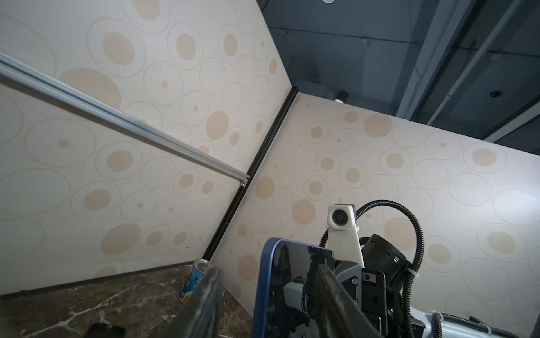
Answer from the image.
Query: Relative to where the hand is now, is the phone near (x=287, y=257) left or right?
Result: Right.
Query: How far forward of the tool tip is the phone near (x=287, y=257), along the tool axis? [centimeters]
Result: About 2.1 centimeters.
